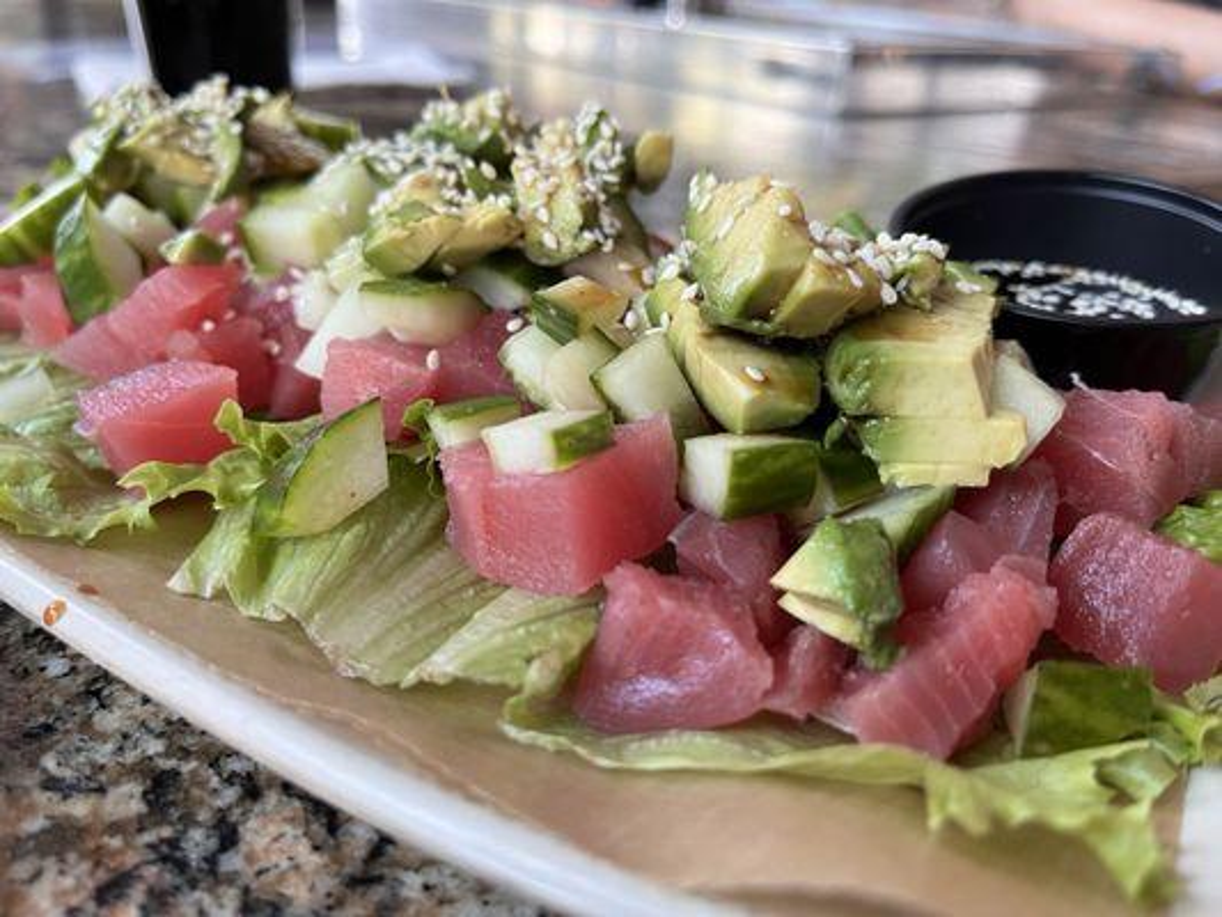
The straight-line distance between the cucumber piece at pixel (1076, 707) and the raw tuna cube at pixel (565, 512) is 7 cm.
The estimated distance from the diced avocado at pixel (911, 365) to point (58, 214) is 16 cm.
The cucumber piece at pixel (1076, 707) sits 21 cm from the camera.
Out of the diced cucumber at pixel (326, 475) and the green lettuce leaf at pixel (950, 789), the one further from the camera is the diced cucumber.
